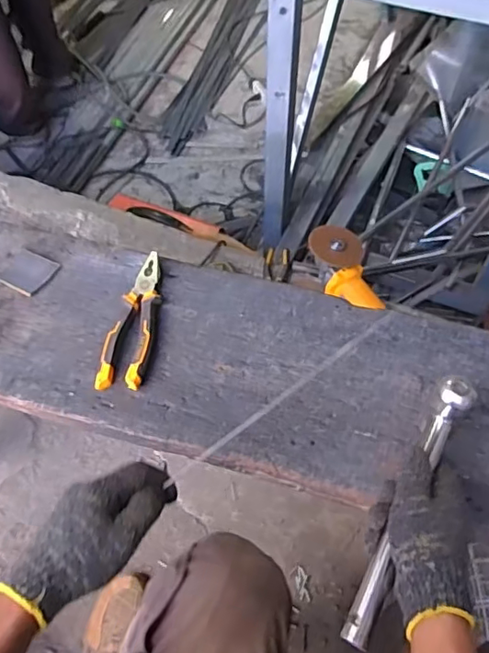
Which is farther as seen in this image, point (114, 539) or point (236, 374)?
point (236, 374)

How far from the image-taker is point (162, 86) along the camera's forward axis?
208.5 cm

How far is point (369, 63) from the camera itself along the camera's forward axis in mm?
1976

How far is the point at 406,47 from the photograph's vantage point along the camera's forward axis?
1.897 m

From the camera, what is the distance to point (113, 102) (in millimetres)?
2005

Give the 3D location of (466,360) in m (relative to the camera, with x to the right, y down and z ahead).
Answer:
(0.267, 0.041, 0.657)

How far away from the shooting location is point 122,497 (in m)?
0.474

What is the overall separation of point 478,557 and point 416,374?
43.2cm

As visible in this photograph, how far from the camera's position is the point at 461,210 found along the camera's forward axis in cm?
140.9

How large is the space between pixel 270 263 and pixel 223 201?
72.0 centimetres

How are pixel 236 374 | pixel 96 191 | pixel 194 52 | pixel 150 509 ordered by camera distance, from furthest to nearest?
pixel 194 52 → pixel 96 191 → pixel 236 374 → pixel 150 509

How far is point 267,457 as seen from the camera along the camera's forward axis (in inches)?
23.64

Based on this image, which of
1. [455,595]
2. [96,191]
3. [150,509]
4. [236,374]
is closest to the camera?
[455,595]

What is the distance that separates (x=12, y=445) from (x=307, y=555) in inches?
22.37

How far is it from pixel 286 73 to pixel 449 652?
3.208 feet

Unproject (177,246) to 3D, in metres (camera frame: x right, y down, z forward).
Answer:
(-0.139, -0.169, 1.165)

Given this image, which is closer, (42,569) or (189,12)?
(42,569)

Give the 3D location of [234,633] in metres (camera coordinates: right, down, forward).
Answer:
(-0.008, 0.266, 0.477)

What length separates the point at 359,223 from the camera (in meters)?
1.613

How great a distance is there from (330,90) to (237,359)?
5.551ft

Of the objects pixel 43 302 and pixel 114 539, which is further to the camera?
pixel 43 302

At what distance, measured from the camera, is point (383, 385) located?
644mm

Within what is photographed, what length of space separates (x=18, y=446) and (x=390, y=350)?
2.350 ft
